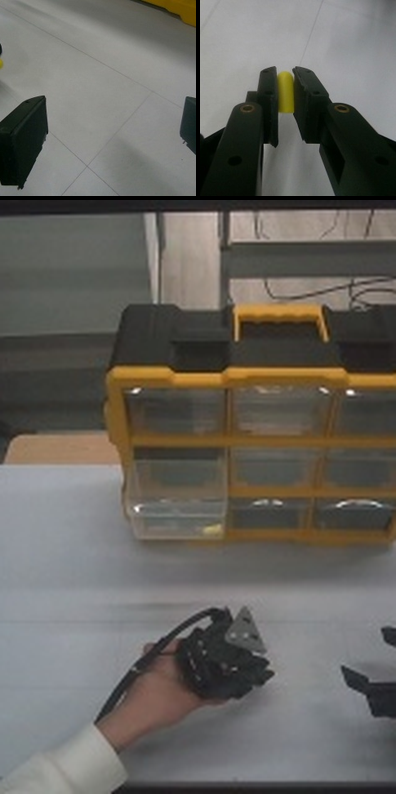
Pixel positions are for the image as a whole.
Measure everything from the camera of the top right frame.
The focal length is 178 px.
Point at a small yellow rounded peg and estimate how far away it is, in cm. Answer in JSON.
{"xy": [286, 96], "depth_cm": 10.2}
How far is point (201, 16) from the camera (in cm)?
16.2
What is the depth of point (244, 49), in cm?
15.4
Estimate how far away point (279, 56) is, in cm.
15.4
